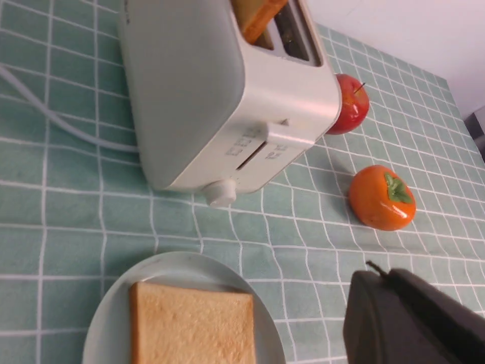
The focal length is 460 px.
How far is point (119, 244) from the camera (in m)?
0.394
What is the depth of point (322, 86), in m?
0.373
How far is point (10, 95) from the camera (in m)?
0.396
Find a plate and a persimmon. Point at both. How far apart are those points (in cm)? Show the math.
Plate: at (183, 269), depth ~ 40.9 cm
Persimmon: at (380, 196), depth ~ 56.2 cm
Offset in the image plane ~ 24.4 cm
Depth offset = 56.2 - 40.9 = 15.3 cm
Total distance = sqrt(offset in the image plane**2 + depth offset**2) = sqrt(24.4**2 + 15.3**2) = 28.8 cm
